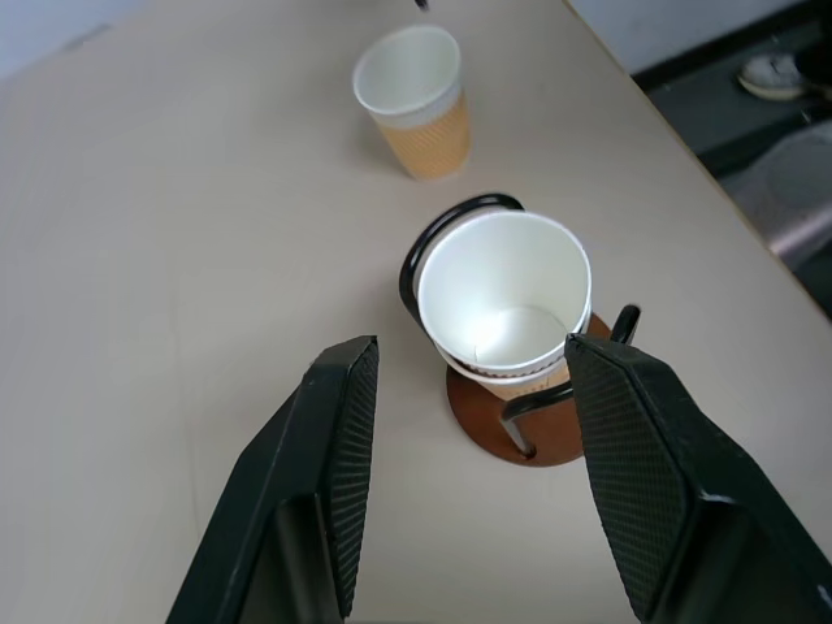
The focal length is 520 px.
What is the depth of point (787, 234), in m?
0.43
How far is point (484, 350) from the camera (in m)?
0.28
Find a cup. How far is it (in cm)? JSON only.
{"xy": [406, 78], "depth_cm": 34.3}
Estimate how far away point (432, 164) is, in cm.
36.6
